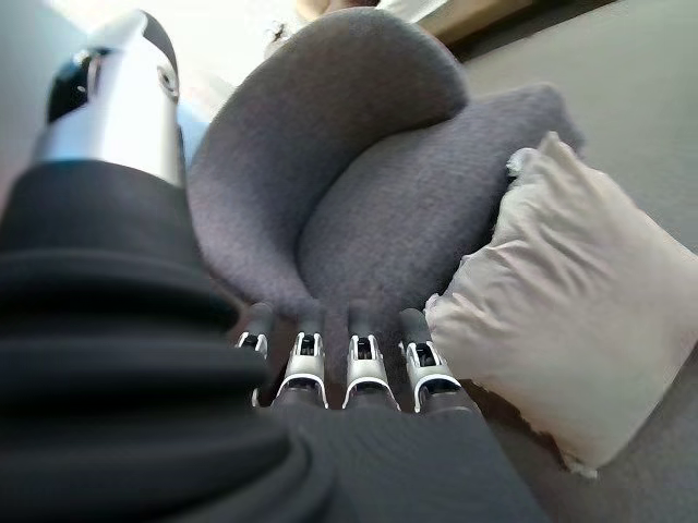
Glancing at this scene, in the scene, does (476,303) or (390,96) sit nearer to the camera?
(476,303)

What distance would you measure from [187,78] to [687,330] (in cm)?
191.1

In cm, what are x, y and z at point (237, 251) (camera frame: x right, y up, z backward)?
(-19.2, -2.1, -73.3)

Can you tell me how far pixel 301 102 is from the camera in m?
0.95

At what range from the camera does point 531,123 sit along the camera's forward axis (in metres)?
0.55

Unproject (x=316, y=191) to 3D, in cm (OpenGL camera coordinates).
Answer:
(-2.7, 15.5, -103.3)

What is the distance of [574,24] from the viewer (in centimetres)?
117.3

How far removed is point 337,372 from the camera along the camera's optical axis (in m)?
0.55

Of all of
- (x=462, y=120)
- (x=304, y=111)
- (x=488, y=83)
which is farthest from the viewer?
(x=488, y=83)

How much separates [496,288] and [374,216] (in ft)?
0.94

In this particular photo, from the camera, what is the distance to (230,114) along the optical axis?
3.232 feet

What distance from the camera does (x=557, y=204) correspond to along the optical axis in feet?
1.57

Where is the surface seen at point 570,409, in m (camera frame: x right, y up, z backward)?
(0.338, -0.231, -0.475)

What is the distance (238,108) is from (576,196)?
84.6cm

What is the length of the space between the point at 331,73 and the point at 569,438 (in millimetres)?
863

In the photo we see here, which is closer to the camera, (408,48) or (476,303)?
(476,303)

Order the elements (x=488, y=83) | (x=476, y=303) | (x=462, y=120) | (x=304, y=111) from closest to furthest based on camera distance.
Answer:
(x=476, y=303)
(x=462, y=120)
(x=304, y=111)
(x=488, y=83)

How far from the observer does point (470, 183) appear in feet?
1.83

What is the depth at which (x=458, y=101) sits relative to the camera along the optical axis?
0.70m

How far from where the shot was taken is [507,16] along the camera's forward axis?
4.436 feet

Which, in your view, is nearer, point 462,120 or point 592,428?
point 592,428

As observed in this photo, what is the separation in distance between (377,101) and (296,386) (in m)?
0.83

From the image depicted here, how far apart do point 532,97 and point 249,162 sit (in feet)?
2.28
